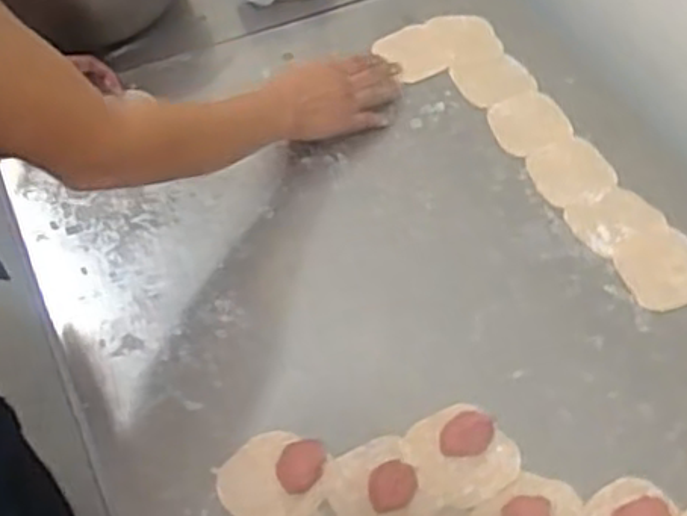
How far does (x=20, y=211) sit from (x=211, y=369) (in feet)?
0.900

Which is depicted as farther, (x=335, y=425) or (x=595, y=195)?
(x=595, y=195)

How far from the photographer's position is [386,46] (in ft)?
3.407

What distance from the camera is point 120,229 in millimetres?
876

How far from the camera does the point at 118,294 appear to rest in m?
0.830

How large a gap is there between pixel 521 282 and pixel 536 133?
191 millimetres

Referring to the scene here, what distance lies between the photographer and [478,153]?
0.929 metres

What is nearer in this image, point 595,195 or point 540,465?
point 540,465

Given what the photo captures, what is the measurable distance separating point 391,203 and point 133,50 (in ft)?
1.244

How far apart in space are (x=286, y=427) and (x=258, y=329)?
0.096 metres

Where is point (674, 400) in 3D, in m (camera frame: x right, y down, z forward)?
(0.270, 0.116, 0.760)

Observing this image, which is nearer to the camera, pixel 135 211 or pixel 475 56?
pixel 135 211

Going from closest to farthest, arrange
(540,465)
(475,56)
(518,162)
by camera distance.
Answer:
(540,465), (518,162), (475,56)

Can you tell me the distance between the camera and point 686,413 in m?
0.753

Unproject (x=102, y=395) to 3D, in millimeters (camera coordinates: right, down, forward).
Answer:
(-198, 113, 766)

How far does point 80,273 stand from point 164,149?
201 mm

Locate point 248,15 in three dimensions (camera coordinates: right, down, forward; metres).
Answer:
(-0.114, -0.293, 1.106)

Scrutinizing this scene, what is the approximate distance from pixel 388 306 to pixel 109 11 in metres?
0.482

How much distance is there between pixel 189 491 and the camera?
0.724 meters

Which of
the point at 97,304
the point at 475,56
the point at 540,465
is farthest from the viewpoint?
the point at 475,56

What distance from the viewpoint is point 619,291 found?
0.827 metres

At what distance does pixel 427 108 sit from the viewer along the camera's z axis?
3.189 ft

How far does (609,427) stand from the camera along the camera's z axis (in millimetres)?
748
